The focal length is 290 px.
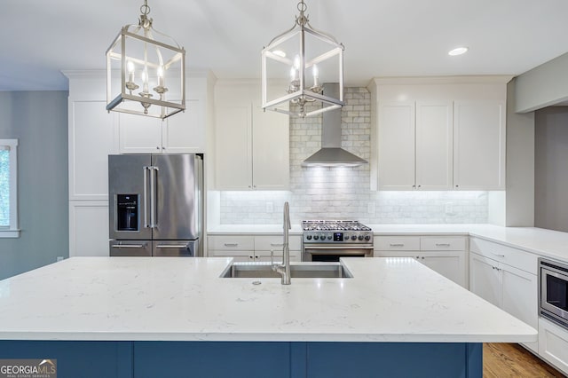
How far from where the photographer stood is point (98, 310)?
119 cm

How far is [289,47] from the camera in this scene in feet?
8.80

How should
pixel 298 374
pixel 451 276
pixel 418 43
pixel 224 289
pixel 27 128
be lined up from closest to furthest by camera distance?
pixel 298 374 → pixel 224 289 → pixel 418 43 → pixel 451 276 → pixel 27 128

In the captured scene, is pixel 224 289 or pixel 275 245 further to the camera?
pixel 275 245

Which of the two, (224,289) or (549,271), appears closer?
(224,289)

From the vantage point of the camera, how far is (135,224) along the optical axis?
298 cm

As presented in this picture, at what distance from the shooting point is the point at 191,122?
3143mm

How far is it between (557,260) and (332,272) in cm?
172

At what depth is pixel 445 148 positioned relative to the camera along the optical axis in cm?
338

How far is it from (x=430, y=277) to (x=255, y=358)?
1.05 meters

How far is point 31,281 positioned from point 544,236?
4099mm

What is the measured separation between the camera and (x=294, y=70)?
1407 mm

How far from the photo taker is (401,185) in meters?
3.44

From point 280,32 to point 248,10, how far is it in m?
0.38

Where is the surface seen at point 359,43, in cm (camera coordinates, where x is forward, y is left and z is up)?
(258, -68, 130)

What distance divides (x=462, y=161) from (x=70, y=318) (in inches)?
148

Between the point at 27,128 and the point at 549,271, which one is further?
the point at 27,128

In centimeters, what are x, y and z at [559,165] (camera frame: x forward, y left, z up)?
(348, -331, 28)

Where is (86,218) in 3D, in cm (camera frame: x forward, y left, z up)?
(316, 215, -32)

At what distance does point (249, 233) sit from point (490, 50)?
2.94m

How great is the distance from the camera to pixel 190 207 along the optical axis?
296 centimetres

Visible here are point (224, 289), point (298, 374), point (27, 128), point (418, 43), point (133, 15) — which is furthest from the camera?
point (27, 128)

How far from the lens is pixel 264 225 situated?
3627mm
